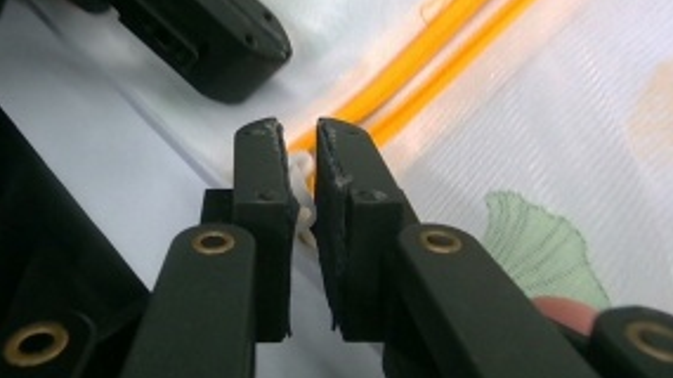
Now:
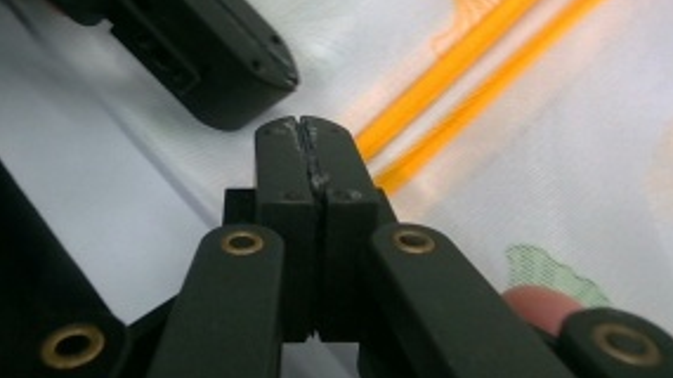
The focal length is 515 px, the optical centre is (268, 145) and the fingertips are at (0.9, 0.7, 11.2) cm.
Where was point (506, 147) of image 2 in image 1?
[488, 102]
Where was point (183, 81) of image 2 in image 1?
[184, 59]
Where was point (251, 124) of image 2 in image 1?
[251, 97]
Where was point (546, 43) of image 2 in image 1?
[528, 2]
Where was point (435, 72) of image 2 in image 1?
[423, 38]
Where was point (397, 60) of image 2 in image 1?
[387, 29]
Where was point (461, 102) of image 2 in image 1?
[445, 63]
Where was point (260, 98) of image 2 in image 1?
[257, 70]
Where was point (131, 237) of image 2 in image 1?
[149, 208]
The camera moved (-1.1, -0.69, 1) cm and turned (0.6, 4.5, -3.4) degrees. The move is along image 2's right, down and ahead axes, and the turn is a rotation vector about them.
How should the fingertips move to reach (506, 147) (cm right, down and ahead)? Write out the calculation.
Match in image 1: (488, 102)
Lens distortion: small
With the camera's turn undone = (488, 102) rotated by (-0.6, -4.5, 3.4) degrees = (443, 120)
Shift in x = 443 - 506 = -63 px
Pixels from centre = 443 - 268 = 175 px
Depth = (focal length * move right - pixels from centre * move ahead) / shift = (515 * (-1.1) - 175 * 1) / (-63) = (-566.5 - 175) / (-63) = -741.5 / (-63) = 11.8 cm
Right of the camera = (x - centre x) * depth / focal length = (506 - 268) * 11.8 / 515 = 5.5 cm
Down from the camera = (y - centre y) * depth / focal length = (147 - 145) * 11.8 / 515 = 0.0 cm
From the fingertips = (right, down, depth) - fingertips = (5.5, 0.0, 11.8) - (0.9, 0.7, 11.2) = (4.6, -0.7, 0.6) cm
If I closed now, would that point be between the fingertips? maybe
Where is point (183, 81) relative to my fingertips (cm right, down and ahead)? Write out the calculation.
Match in image 1: (184, 59)
Lens distortion: small
With the camera's turn undone = (184, 59) rotated by (-0.6, -4.5, 3.4) degrees = (147, 57)
Shift in x = 147 - 183 = -36 px
Pixels from centre = 147 - 268 = -121 px
Depth = (focal length * move right - pixels from centre * move ahead) / shift = (515 * (-1.1) - (-121) * 1) / (-36) = (-566.5 - (-121)) / (-36) = -445.5 / (-36) = 12.4 cm
Right of the camera = (x - centre x) * depth / focal length = (183 - 268) * 12.4 / 515 = -2.0 cm
Down from the camera = (y - centre y) * depth / focal length = (81 - 145) * 12.4 / 515 = -1.5 cm
From the fingertips = (right, down, depth) - fingertips = (-2.0, -1.5, 12.4) - (0.9, 0.7, 11.2) = (-2.9, -2.2, 1.2) cm
If I closed now, would that point be between the fingertips? no
